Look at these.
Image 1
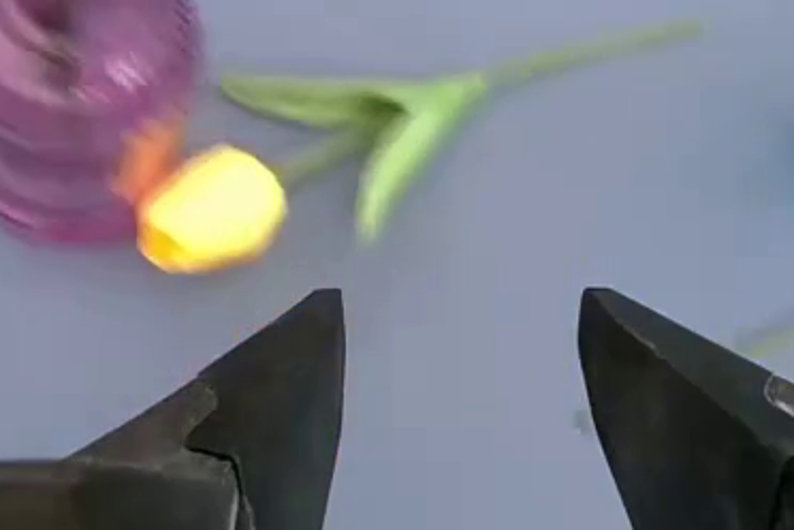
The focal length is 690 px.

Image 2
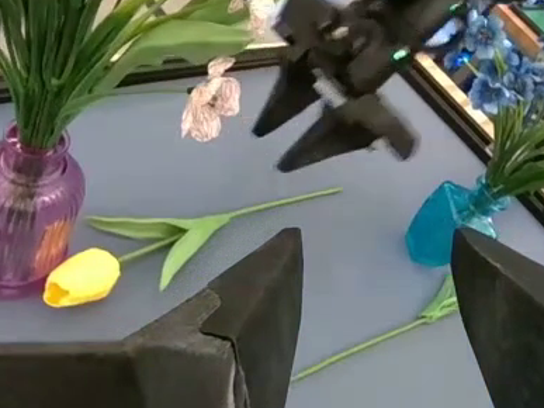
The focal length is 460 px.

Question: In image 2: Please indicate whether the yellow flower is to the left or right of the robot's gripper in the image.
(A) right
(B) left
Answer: B

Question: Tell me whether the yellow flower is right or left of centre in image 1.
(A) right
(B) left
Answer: B

